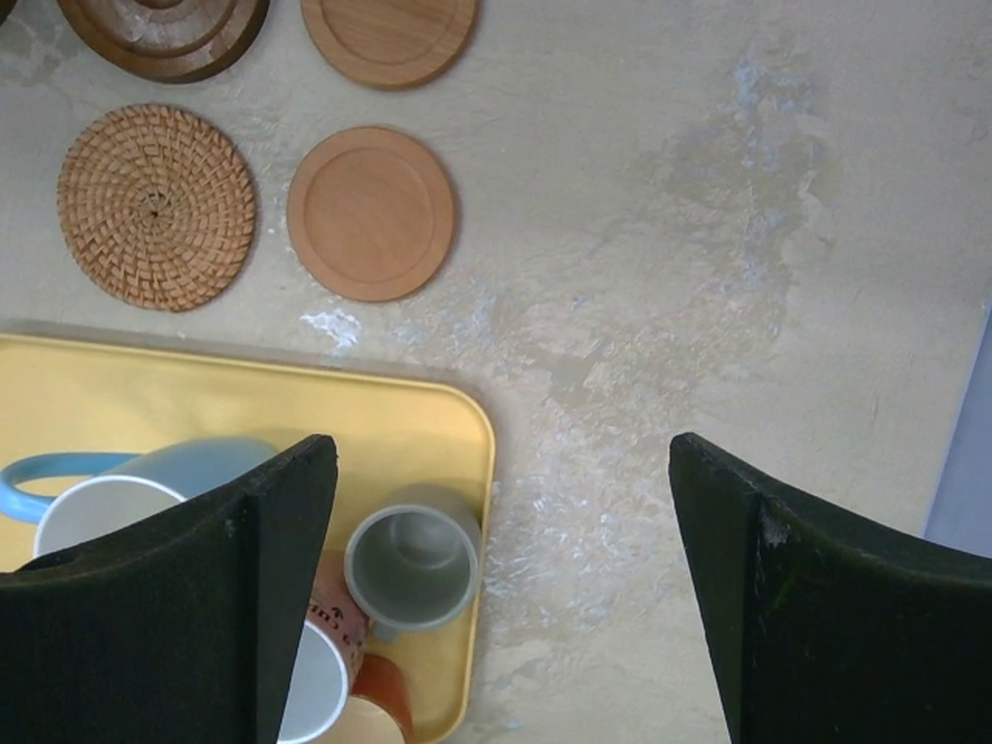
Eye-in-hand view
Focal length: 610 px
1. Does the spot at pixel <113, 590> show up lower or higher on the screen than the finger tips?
Lower
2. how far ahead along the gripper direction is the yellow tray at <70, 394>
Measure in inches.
5.0 in
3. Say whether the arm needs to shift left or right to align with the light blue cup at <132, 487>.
Left
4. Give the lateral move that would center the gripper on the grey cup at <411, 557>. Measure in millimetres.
53 mm left
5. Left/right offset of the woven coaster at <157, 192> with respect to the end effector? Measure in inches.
7.3 in left
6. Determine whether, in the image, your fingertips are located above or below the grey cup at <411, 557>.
Above
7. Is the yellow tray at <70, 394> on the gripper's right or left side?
Left
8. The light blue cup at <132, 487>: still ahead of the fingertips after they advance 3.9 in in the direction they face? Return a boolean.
False
